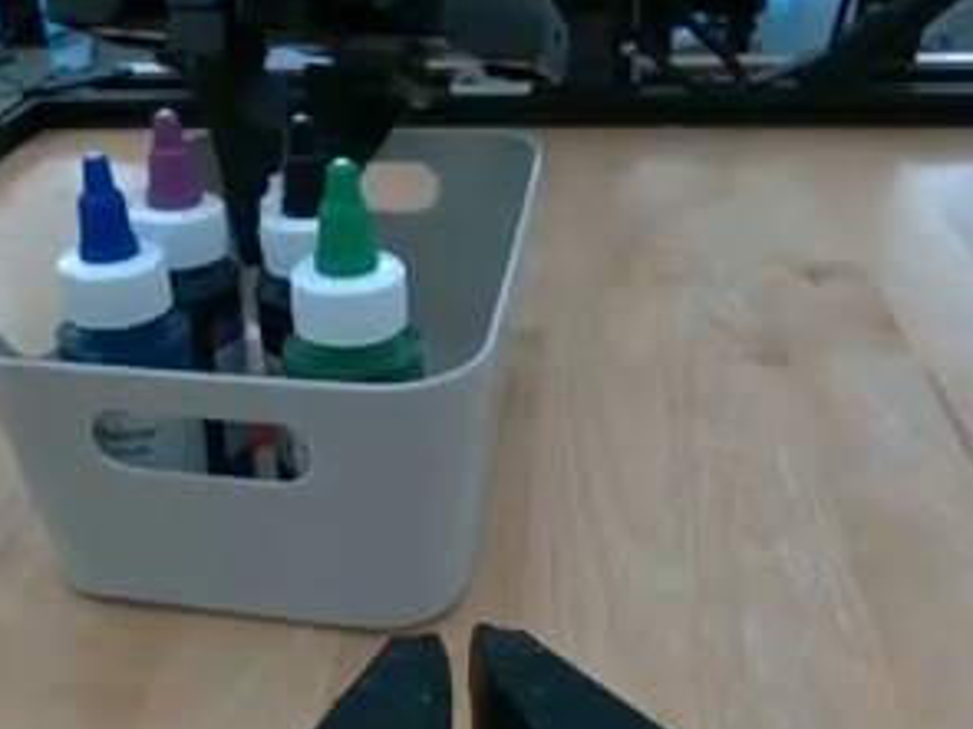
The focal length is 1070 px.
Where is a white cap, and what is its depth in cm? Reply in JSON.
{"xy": [351, 308], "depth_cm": 24.2}
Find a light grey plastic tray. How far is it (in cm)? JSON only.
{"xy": [344, 545], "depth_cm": 27.2}
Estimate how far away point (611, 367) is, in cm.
40.8
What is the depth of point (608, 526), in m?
0.327
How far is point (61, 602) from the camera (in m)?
0.313
